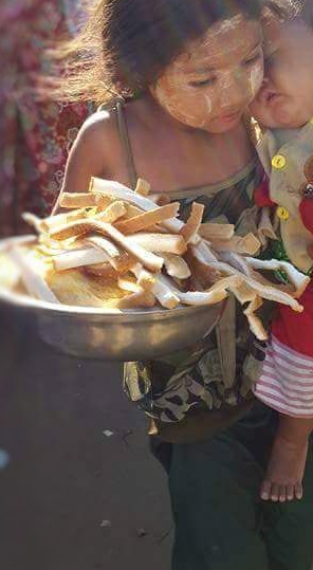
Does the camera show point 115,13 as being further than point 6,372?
No

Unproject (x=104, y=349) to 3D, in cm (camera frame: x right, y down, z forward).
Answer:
(-6, 8, 114)

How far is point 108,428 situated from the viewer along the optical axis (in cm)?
164

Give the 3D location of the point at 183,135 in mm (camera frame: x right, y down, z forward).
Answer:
(41, -227, 1391)

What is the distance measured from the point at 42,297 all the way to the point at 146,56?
1.25 ft

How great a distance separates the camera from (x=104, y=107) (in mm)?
1414

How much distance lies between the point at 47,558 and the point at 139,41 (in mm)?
1256

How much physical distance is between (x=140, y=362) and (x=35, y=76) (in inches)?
59.4

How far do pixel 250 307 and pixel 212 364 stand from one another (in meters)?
0.27

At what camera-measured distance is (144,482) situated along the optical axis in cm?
173

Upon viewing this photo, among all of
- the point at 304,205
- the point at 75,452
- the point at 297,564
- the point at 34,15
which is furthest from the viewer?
the point at 34,15

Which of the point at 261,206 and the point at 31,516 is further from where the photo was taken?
the point at 31,516

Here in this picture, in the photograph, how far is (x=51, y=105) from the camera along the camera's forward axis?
2.15 metres

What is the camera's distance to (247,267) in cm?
121

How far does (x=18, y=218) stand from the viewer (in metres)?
3.12

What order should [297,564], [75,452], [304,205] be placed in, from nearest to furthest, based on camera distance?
[304,205] → [297,564] → [75,452]

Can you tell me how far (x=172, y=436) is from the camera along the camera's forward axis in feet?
4.85

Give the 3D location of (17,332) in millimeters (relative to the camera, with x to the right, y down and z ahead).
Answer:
(-507, 172, 3384)

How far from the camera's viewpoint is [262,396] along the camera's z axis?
4.56ft

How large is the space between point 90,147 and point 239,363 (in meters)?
0.41

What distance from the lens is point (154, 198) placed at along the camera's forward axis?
1289 mm

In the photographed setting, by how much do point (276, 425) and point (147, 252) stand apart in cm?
52

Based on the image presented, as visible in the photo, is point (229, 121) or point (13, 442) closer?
point (229, 121)
